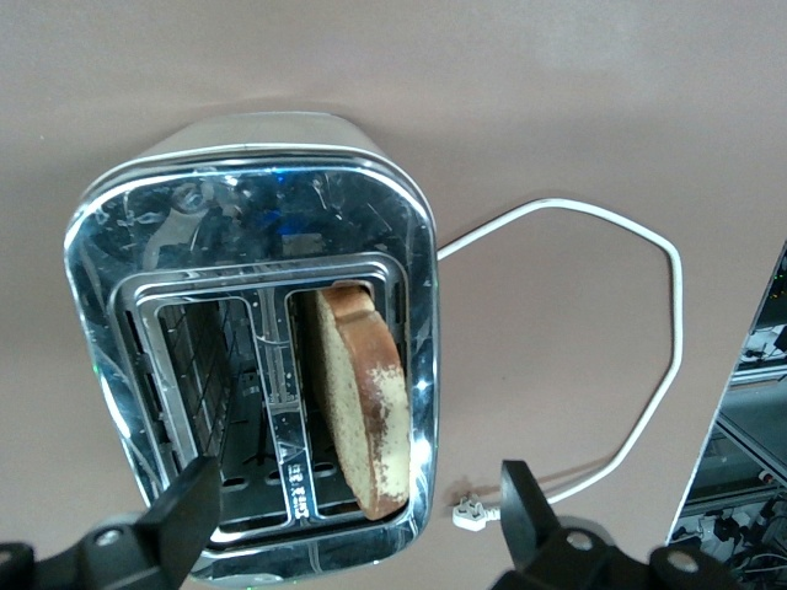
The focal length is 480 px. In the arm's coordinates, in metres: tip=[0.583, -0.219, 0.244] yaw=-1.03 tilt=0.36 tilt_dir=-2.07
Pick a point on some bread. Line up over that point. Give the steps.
Bread: pixel (359, 380)
Spot straight below the gripper: (355, 421)
Error right in the image ≈ 0.003 m
Error up in the image ≈ 0.018 m
Image right, in the arm's axes = (cos(yaw), sin(yaw)) = (cos(-1.03), sin(-1.03)) = (0.515, -0.857)
Image up, in the arm's axes = (-sin(yaw), cos(yaw)) = (0.857, 0.515)
Move = error right × image right + error up × image up = 0.003 × (0.515, -0.857) + 0.018 × (0.857, 0.515) = (0.017, 0.007) m
Goal = tip + move = (0.583, -0.219) + (0.017, 0.007) = (0.600, -0.212) m
Distance to move = √(0.017² + 0.007²) = 0.018 m
Lined up before moving (within 0.02 m)? 0.018 < 0.02, so yes
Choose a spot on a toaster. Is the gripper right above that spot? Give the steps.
Toaster: pixel (201, 242)
Spot straight below the gripper: (355, 421)
Error right in the image ≈ -0.052 m
Error up in the image ≈ 0.066 m
Image right, in the arm's axes = (cos(yaw), sin(yaw)) = (cos(-1.03), sin(-1.03)) = (0.515, -0.857)
Image up, in the arm's axes = (-sin(yaw), cos(yaw)) = (0.857, 0.515)
Move = error right × image right + error up × image up = -0.052 × (0.515, -0.857) + 0.066 × (0.857, 0.515) = (0.030, 0.079) m
Goal = tip + move = (0.583, -0.219) + (0.030, 0.079) = (0.613, -0.140) m
Distance to move = √(0.030² + 0.079²) = 0.085 m
Lined up (within 0.02 m)? 0.085 ≥ 0.02, so no
